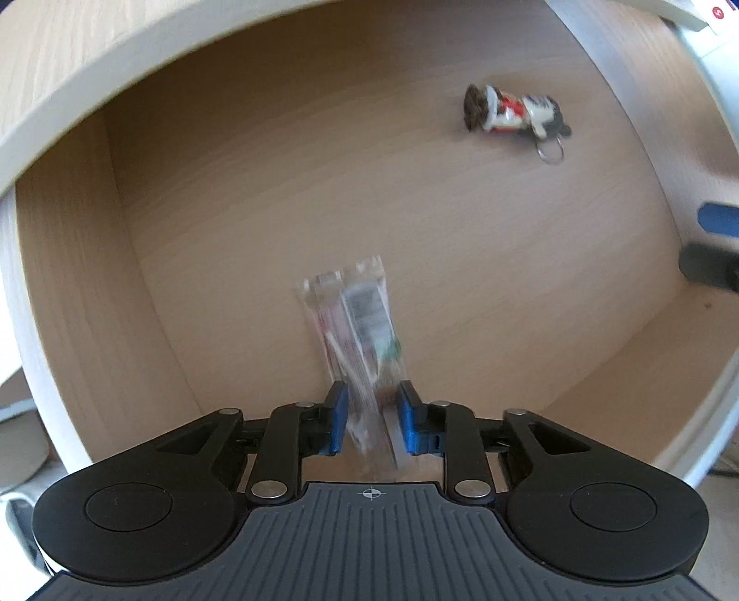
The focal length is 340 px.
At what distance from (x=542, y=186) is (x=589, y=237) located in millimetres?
46

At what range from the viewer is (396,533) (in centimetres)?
4.8

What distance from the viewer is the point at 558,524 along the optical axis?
0.04m

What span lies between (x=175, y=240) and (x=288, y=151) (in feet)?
0.24

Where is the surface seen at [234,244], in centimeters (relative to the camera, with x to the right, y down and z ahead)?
(-6.5, -3.1, 15.6)

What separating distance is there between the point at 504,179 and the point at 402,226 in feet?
0.23

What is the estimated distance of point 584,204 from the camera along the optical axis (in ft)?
0.61

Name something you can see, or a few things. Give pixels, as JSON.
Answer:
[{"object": "open drawer", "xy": [153, 323]}, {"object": "clear snack packet", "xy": [355, 331]}]

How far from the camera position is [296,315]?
0.528ft

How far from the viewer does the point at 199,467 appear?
2.43 inches

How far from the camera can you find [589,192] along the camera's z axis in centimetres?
18.6

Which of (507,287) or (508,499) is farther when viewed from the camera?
(507,287)

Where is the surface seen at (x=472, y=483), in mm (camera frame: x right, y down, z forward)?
(20, 35, 61)

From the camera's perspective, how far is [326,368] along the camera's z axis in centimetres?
16.3

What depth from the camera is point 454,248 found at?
17.2cm

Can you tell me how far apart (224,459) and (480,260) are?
151 millimetres

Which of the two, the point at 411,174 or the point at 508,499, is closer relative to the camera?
the point at 508,499
